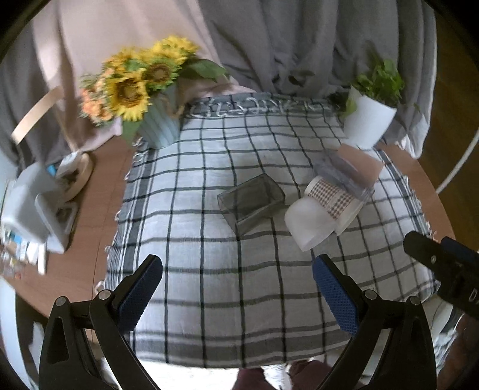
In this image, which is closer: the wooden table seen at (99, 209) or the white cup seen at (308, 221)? The white cup.
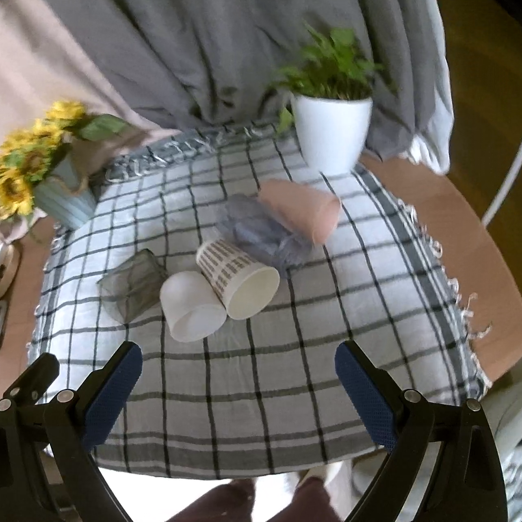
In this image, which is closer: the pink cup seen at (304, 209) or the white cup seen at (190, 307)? The white cup.
